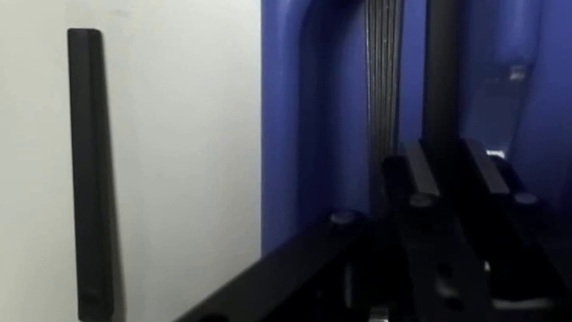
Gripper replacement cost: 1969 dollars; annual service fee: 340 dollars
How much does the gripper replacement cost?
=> The gripper replacement costs 1969 dollars.
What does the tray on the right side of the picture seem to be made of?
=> Plastic
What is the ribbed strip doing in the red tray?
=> The tray is blue, not red.
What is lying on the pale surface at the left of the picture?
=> A long, straight black bar
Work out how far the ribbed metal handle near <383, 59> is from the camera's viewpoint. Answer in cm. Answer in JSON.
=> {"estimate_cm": 18.9}
